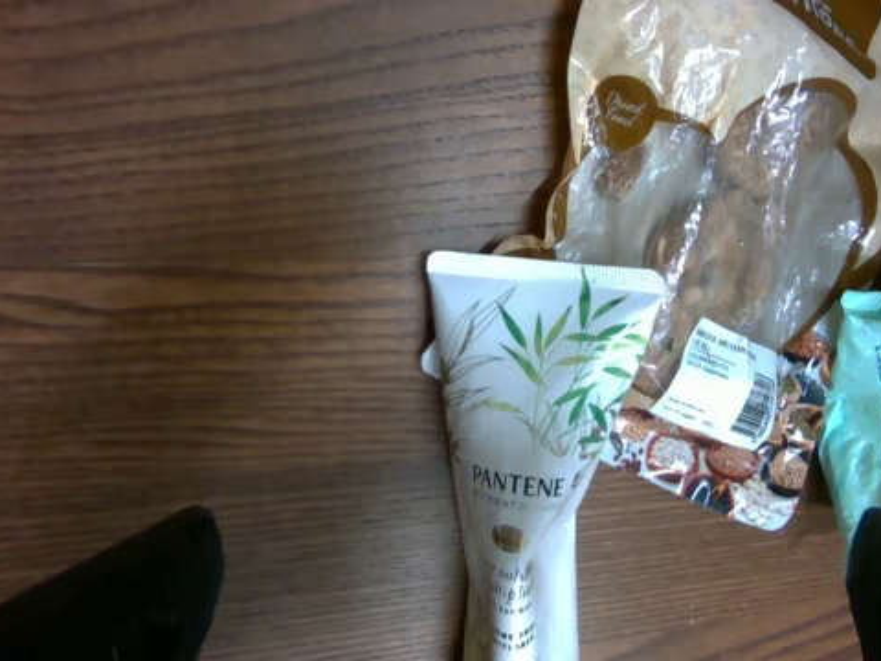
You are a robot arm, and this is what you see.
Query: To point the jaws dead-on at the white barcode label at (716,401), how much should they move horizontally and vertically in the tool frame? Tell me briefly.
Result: Shift 0.070 m right and 0.047 m down.
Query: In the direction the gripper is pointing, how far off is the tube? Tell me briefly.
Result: The tube: 0.108 m.
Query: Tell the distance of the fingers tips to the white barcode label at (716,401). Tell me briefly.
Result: approx 0.142 m
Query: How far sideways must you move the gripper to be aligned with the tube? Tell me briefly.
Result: Approximately 0.006 m right.
